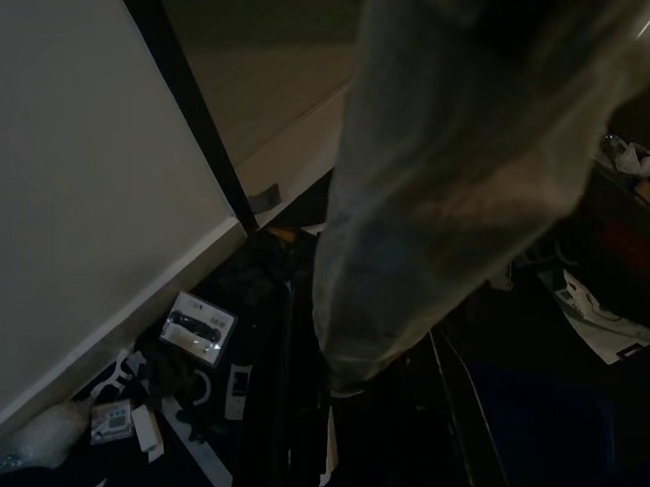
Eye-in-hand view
**Find the distance between the spot at pixel (201, 260) and the spot at pixel (120, 76). In mm, please.**
383 mm

**How far off is the spot at pixel (167, 106) from whoever took this picture? In mm, please.**
522 mm

**So which is further, the spot at pixel (120, 76) or the spot at pixel (130, 301)?**
the spot at pixel (130, 301)

